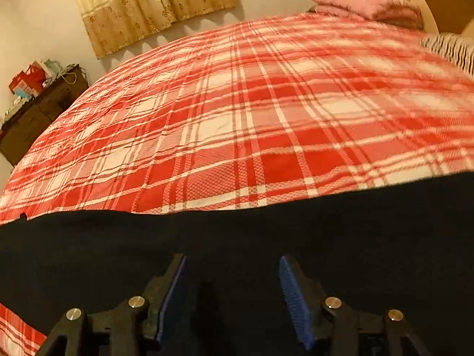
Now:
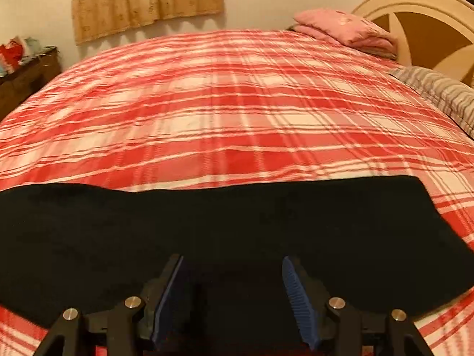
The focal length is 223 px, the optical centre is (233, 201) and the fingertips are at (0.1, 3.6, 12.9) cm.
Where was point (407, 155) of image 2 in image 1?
[462, 140]
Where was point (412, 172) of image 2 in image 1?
[472, 162]
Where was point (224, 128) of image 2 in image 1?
[259, 127]
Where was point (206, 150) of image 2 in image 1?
[240, 157]
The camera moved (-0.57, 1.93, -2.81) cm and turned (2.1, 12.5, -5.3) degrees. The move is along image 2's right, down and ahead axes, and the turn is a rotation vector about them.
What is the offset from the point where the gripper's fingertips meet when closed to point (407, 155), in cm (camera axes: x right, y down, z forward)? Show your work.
In image 1: (462, 140)
Lens distortion: too large to triangulate
Depth by eye ≈ 21.1 cm
Right of the camera ≈ 22.0 cm
Down from the camera ≈ -5.7 cm
From the fingertips = (right, down, depth) − fingertips = (22.0, -5.7, 21.1) − (0.1, 3.6, 12.9) = (21.9, -9.3, 8.2) cm
If I closed now, would that point be between the fingertips? no
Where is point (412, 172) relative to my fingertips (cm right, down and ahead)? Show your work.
In image 1: (472, 162)
Lens distortion: too large to triangulate
Depth by eye ≈ 18.7 cm
Right of the camera ≈ 20.1 cm
Down from the camera ≈ -3.2 cm
From the fingertips = (right, down, depth) − fingertips = (20.1, -3.2, 18.7) − (0.1, 3.6, 12.9) = (20.0, -6.8, 5.8) cm
If I closed now, would that point be between the fingertips? no
